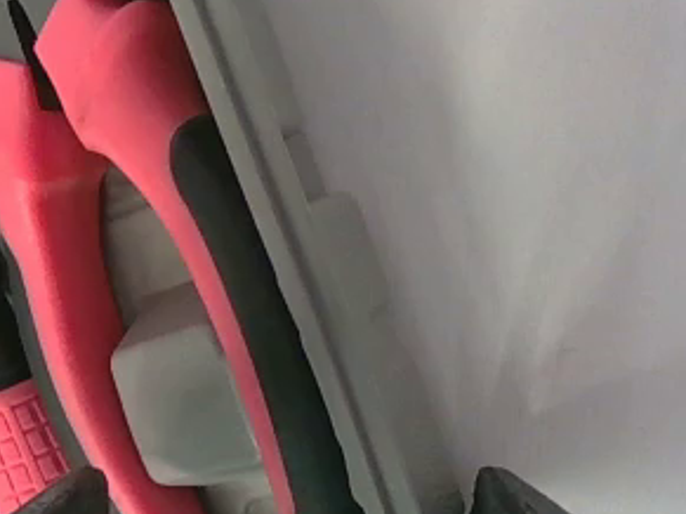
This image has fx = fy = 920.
- the spot at pixel (199, 201) depth from viewpoint: 13.2 cm
- estimated 3D distance, the spot at pixel (621, 128) to the spot at pixel (446, 446): 5.7 cm
- the spot at pixel (621, 128) depth estimate: 13.0 cm
- the spot at pixel (446, 446) z-depth: 15.1 cm
- measured depth of the spot at pixel (293, 137): 13.3 cm
